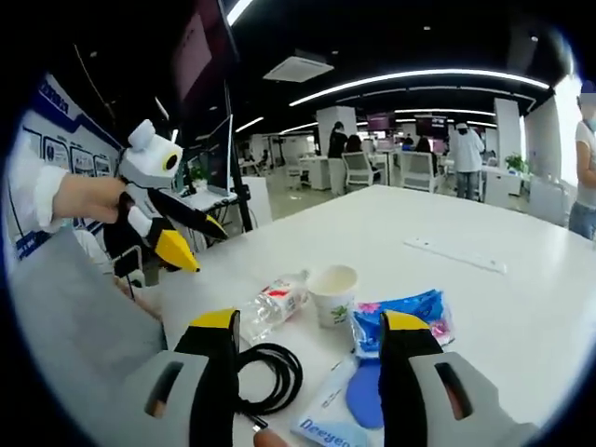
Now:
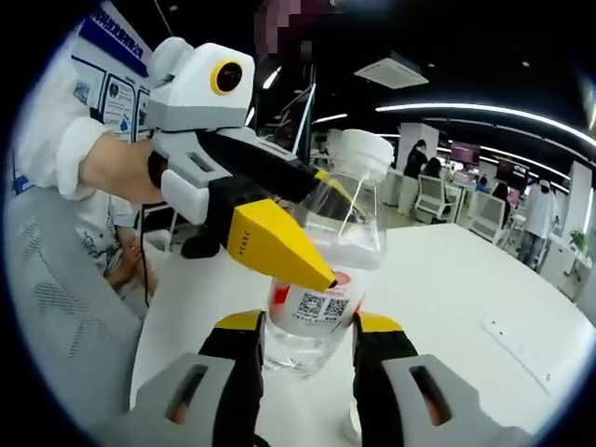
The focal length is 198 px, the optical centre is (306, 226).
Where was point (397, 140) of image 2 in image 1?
[315, 127]
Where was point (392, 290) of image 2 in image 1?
[325, 241]
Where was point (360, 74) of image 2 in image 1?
[269, 76]
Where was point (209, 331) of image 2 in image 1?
[210, 303]
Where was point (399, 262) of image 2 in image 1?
[328, 224]
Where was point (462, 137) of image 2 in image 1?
[378, 107]
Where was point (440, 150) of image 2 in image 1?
[360, 125]
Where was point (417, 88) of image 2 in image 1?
[325, 76]
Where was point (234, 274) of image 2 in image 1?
[212, 268]
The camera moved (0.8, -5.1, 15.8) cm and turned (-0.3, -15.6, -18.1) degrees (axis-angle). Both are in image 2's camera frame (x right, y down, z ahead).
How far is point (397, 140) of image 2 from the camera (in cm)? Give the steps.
Same point in image 1: (315, 127)
Lens distortion: too large to triangulate
Estimated depth ~ 489.0 cm
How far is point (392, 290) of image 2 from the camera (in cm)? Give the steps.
Same point in image 1: (325, 241)
Lens distortion: too large to triangulate
Estimated depth ~ 35.5 cm
